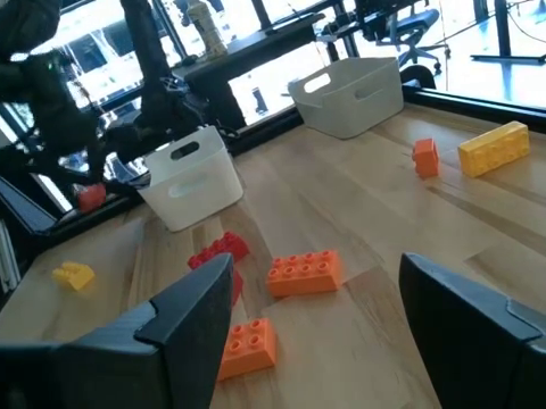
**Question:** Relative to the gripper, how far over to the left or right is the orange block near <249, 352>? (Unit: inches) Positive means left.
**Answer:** 1.4

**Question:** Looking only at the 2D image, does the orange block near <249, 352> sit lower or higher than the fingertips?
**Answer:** lower

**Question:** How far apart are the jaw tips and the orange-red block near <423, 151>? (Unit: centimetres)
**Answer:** 33.4

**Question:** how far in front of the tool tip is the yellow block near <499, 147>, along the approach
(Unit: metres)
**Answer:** 0.267

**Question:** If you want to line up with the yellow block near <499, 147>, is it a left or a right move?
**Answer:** right

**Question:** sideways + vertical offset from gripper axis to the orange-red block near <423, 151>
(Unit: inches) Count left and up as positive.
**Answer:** [-5.5, -1.2]

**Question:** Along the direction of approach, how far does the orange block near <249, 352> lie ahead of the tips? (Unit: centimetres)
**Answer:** 11.9

